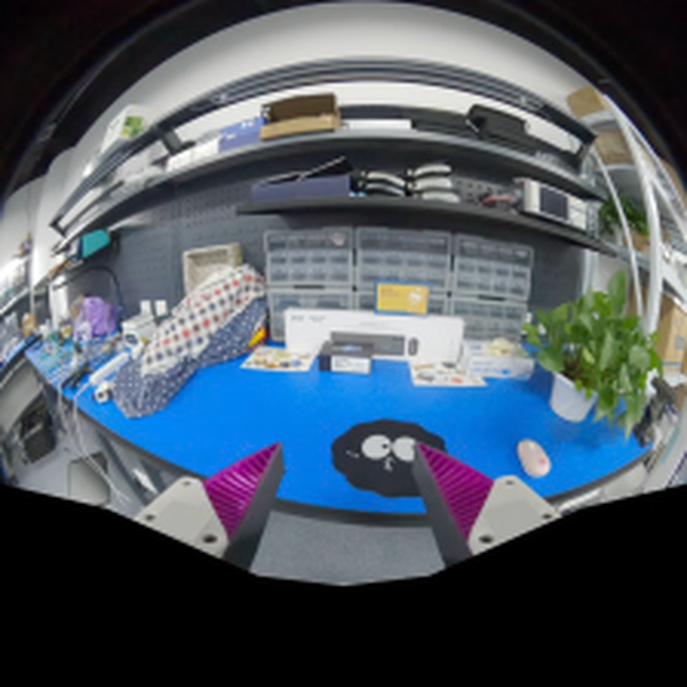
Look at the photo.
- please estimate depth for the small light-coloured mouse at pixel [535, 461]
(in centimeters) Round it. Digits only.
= 35
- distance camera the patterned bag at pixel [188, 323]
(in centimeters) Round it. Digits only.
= 71
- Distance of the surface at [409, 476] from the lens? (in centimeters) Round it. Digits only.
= 39
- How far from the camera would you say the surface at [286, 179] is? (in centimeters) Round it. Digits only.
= 68
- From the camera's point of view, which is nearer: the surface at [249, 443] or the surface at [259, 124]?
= surface at [249, 443]
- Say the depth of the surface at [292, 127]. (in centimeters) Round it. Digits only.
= 58
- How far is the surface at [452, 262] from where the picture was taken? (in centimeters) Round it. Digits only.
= 73
